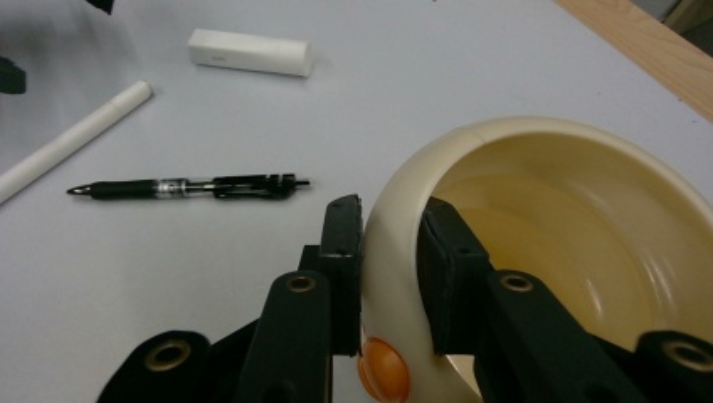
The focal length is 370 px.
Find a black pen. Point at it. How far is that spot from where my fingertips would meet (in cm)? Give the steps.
Where the fingertips would meet: pixel (384, 229), depth ≈ 11.2 cm
Black pen: pixel (276, 187), depth ≈ 21.9 cm
Forward = object depth − fingertip depth = 21.9 − 11.2 = 10.7 cm
Right of the fingertips ≈ -5.6 cm
Down from the fingertips ≈ -1.7 cm
Straight-line distance = √(forward² + right² + down²) = √(10.7² + (-5.6)² + (-1.7)²) = 12.2 cm
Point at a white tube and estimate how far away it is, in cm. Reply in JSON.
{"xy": [108, 115], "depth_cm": 24.3}
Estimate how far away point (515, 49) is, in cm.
29.1
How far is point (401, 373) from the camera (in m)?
0.070
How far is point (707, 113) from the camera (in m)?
0.286
